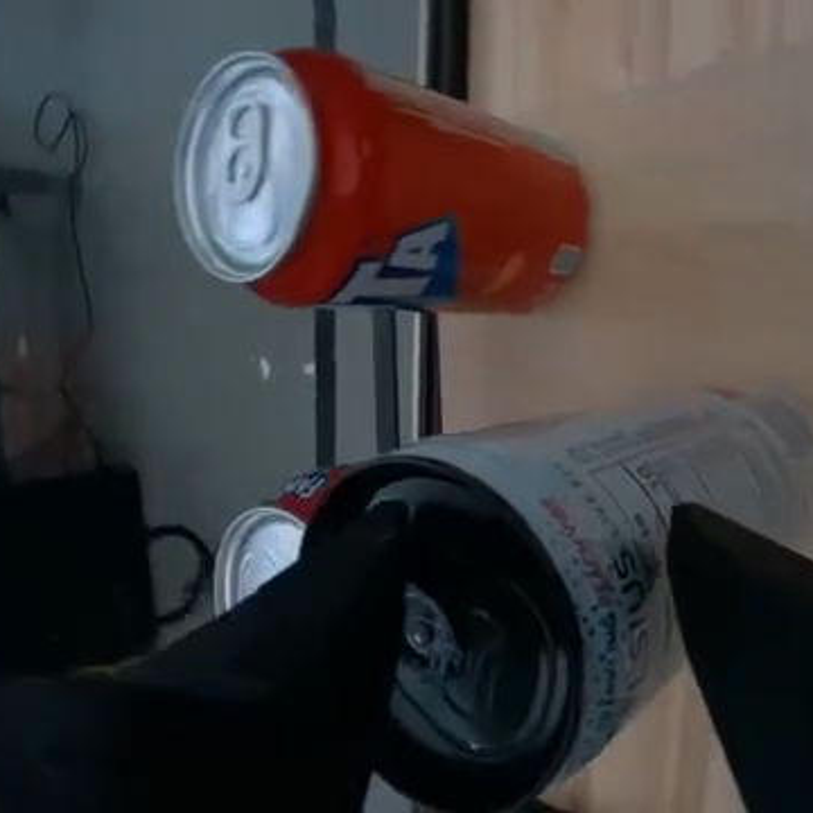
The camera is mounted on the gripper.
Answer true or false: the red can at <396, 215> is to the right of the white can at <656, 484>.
false
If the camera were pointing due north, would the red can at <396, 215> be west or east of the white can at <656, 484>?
west
